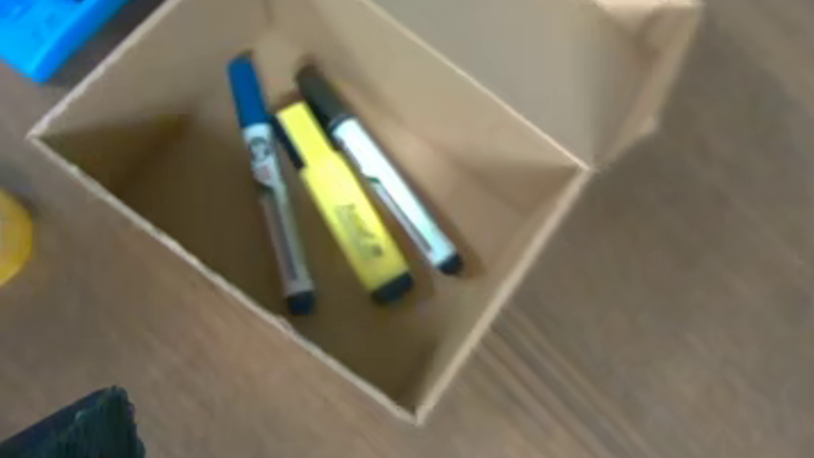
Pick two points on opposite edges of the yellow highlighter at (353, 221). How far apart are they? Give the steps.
True size ≈ 11.9 cm
Edges: (285, 107), (399, 297)
Apparent size = √((399 - 285)² + (297 - 107)²) = 222 px
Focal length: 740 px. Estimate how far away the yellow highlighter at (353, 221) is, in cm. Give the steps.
Depth = focal length · true size / apparent size = 740 · 11.9 / 222 = 39.7 cm
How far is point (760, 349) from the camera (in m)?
0.439
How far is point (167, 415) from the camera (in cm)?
36.0
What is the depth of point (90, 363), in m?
0.359
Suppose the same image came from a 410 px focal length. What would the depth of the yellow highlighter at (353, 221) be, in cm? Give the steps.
Depth = focal length · true size / apparent size = 410 · 11.9 / 222 = 22.0 cm
